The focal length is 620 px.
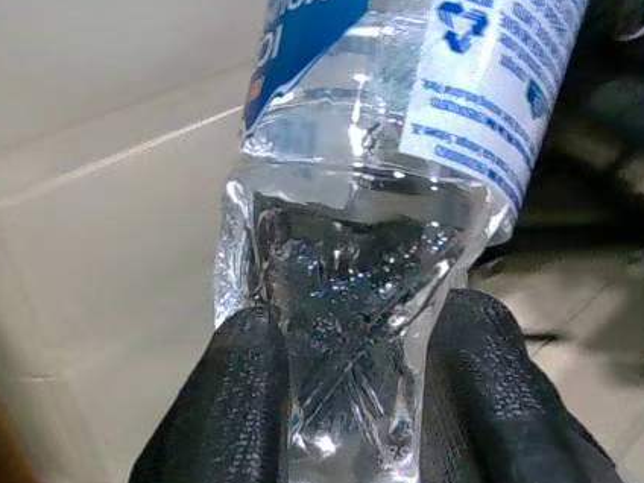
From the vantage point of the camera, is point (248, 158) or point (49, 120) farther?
point (49, 120)

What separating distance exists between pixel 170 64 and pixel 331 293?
15.82 inches

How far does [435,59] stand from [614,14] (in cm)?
78.9

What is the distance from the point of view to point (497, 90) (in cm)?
10.0

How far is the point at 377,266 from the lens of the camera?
103 millimetres

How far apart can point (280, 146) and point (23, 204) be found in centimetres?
38.5

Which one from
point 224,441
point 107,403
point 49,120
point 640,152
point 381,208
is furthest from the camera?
point 640,152

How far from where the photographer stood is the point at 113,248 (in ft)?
1.64

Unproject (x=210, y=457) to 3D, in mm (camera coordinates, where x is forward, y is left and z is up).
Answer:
(60, 11, -21)

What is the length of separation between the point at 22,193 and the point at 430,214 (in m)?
0.40

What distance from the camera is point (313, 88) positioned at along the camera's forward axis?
0.10 m

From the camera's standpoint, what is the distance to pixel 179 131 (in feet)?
1.62

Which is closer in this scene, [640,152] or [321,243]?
[321,243]

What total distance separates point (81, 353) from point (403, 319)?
481 mm

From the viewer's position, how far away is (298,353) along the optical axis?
0.11 metres

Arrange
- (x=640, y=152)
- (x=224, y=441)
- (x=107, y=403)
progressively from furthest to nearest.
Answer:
(x=640, y=152)
(x=107, y=403)
(x=224, y=441)

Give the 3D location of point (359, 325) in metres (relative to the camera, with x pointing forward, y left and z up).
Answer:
(0.104, -0.006, -0.014)

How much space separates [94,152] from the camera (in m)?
0.45

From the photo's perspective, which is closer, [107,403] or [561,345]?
[107,403]

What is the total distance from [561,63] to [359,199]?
0.145 ft

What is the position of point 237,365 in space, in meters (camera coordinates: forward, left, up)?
(0.073, 0.010, -0.015)

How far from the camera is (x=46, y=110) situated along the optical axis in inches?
16.45

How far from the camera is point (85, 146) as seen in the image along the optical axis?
0.45 m
